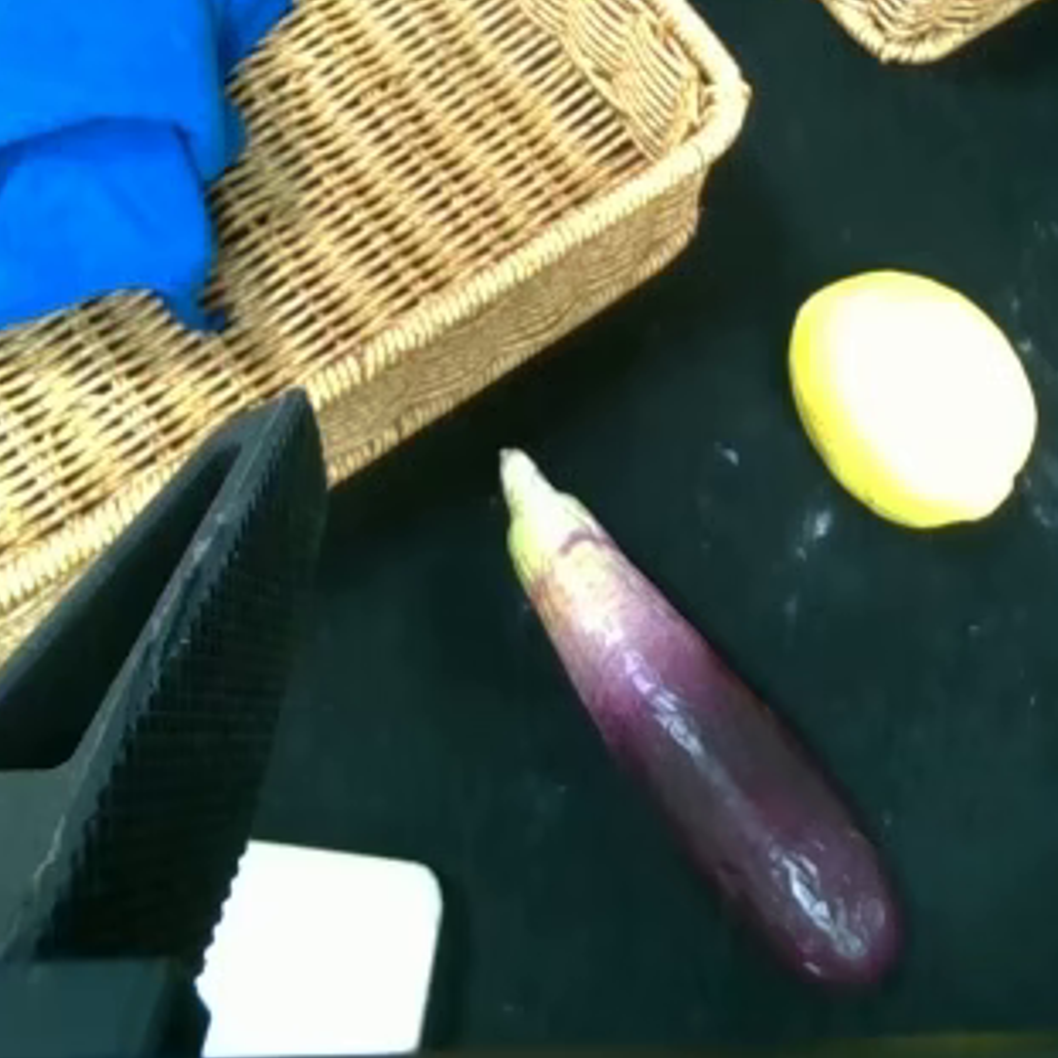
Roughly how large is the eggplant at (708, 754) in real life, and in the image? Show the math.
Actual span ≈ 16.6 cm
Edges: (505, 488), (879, 977)
Apparent span = √((879 − 505)² + (977 − 488)²) = 616 px
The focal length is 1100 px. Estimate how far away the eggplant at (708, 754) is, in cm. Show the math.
Distance from the camera = focal length × actual span ÷ apparent span = 1100 × 16.6 ÷ 616 = 29.6 cm
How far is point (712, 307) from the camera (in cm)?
36.8
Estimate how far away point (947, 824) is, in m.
0.324
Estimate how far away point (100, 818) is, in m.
0.071
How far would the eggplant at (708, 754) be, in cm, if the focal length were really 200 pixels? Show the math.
Distance from the camera = focal length × actual span ÷ apparent span = 200 × 16.6 ÷ 616 = 5.4 cm
